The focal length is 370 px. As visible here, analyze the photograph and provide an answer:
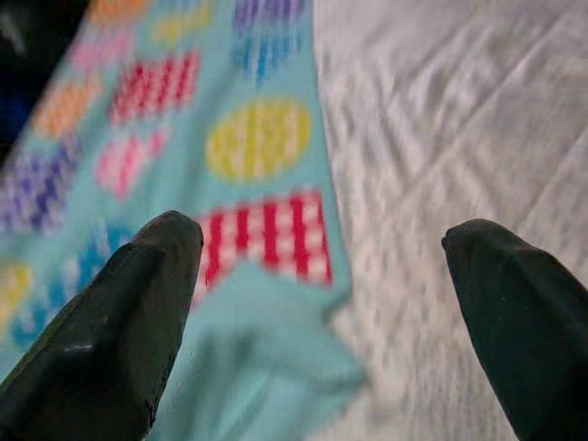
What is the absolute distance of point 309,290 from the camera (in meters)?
0.305

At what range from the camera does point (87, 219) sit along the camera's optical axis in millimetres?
427

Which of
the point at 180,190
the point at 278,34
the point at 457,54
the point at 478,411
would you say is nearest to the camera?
the point at 478,411

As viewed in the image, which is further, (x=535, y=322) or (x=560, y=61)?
(x=560, y=61)

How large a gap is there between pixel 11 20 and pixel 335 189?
99.3 centimetres

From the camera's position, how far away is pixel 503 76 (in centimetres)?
44.0

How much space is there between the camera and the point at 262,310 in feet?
0.886

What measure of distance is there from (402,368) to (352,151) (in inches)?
9.29

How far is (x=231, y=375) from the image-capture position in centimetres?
26.6

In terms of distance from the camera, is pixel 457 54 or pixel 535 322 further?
pixel 457 54

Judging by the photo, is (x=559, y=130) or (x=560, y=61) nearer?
(x=559, y=130)

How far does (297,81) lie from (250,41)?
0.152 m

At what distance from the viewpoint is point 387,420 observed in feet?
0.845

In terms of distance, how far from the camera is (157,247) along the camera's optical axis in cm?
7.6

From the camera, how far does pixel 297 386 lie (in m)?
0.268

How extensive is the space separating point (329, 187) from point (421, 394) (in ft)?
0.677

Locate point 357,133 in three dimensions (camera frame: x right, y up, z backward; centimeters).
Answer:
(7.2, 9.5, -43.4)

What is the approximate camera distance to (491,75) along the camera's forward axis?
1.455ft

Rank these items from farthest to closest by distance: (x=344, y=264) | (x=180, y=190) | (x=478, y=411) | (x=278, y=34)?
(x=278, y=34) > (x=180, y=190) > (x=344, y=264) > (x=478, y=411)

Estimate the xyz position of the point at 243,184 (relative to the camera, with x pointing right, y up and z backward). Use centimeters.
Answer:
(-5.9, 3.5, -41.5)

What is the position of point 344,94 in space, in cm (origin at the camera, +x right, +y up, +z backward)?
(6.3, 15.7, -48.2)

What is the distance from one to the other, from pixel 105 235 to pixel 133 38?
18.46 inches

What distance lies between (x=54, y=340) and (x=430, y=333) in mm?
278
